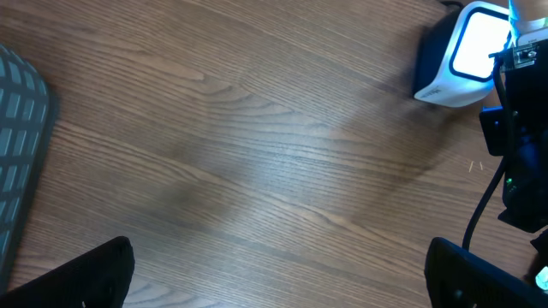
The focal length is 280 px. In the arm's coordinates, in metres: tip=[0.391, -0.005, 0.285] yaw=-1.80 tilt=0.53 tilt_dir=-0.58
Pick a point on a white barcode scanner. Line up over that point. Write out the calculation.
White barcode scanner: at (468, 34)
Spot straight below the gripper: (232, 186)
Error right in the picture ≈ 0.296 m
Error up in the picture ≈ 0.202 m
Picture right, in the arm's axes = (cos(yaw), sin(yaw)) = (cos(-1.80), sin(-1.80)) = (-0.227, -0.974)
Picture up, in the arm's axes = (-sin(yaw), cos(yaw)) = (0.974, -0.227)
Move = error right · picture right + error up · picture up = 0.296 · (-0.227, -0.974) + 0.202 · (0.974, -0.227) = (0.130, -0.334) m
Goal = tip + move = (0.391, -0.005) + (0.130, -0.334) = (0.521, -0.339) m
Length of the move = √(0.130² + (-0.334)²) = 0.358 m
Already lined up (within 0.02 m)? 0.358 ≥ 0.02, so no
